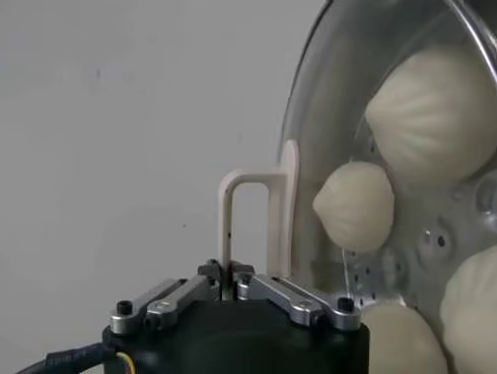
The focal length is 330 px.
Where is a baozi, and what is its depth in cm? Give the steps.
Location: (353, 200)
Opposite edges: (337, 168), (379, 246)
Span in the image = sqrt((379 - 337)**2 + (246 - 168)**2) = 89 px
Real span ~ 7.2 cm
Distance = focal length * real span / span in the image = 330 * 7.2 / 89 = 26.7 cm
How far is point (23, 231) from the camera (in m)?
0.54
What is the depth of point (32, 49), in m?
0.48
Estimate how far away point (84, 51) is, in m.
0.49
